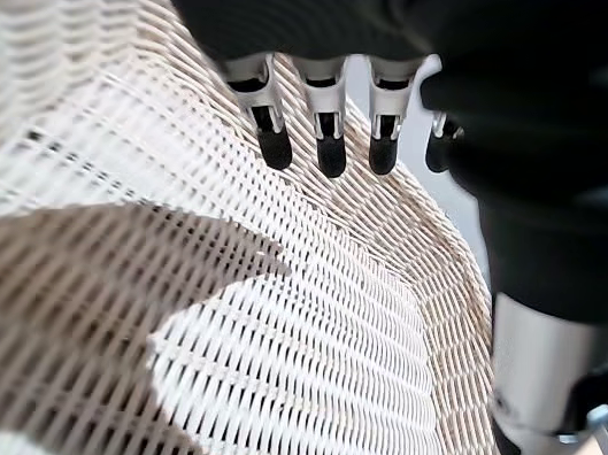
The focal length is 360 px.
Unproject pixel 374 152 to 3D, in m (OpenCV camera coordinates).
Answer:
(0.031, -0.033, 0.159)

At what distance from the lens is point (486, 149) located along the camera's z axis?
0.055 m

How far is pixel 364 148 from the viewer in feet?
0.887

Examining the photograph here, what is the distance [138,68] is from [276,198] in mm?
101

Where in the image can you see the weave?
(251,351)

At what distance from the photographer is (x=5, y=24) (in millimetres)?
127

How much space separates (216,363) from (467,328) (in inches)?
8.84

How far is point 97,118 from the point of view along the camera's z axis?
178 mm

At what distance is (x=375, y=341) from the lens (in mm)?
242

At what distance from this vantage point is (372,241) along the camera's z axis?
30.4cm

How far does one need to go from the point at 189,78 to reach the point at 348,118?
0.339 feet

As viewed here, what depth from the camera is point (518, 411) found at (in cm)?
6.9

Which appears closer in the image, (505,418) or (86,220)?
(505,418)

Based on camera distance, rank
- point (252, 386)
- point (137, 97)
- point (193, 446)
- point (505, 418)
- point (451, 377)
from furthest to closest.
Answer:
point (451, 377), point (137, 97), point (252, 386), point (193, 446), point (505, 418)

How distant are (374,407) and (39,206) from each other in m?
0.193

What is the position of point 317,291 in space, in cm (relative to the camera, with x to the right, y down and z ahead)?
(0.9, 4.1, 22.8)

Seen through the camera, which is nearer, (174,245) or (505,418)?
(505,418)

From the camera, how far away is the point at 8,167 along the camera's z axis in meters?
0.139
